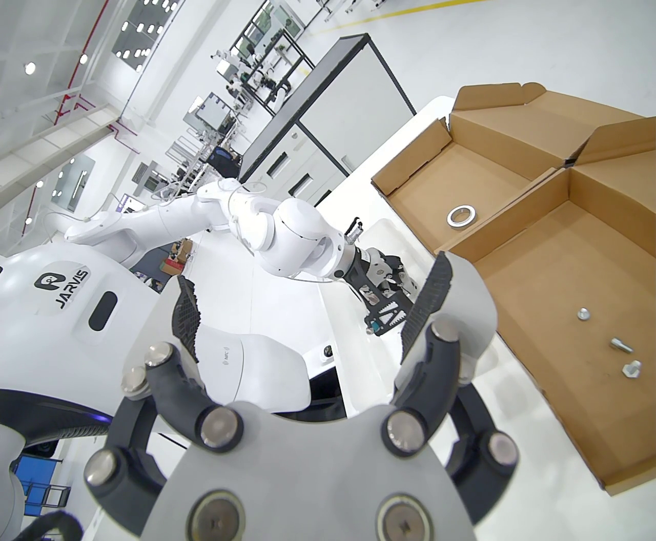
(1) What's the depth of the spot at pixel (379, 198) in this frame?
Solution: 681 millimeters
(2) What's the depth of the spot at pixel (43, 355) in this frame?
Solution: 286 millimeters
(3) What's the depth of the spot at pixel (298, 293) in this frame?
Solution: 2137 millimeters
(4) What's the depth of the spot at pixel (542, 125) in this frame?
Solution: 413 millimeters
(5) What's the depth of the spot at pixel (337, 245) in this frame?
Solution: 350 millimeters
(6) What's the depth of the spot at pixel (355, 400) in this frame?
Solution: 438 millimeters
